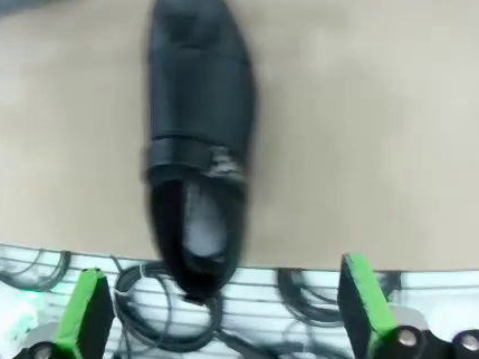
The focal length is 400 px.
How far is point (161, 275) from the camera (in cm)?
60.3
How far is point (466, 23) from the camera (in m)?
0.283
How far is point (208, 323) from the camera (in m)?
0.623
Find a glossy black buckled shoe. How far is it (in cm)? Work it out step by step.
Position in the image: (201, 79)
Edge pixels: (150, 136), (250, 137)
Size in the image = sqrt((250 - 150)^2 + (137 - 136)^2) = 100 px
Physical size ≈ 8.2 cm
Depth = focal length * physical size / size in the image = 400 * 8.2 / 100 = 32.8 cm
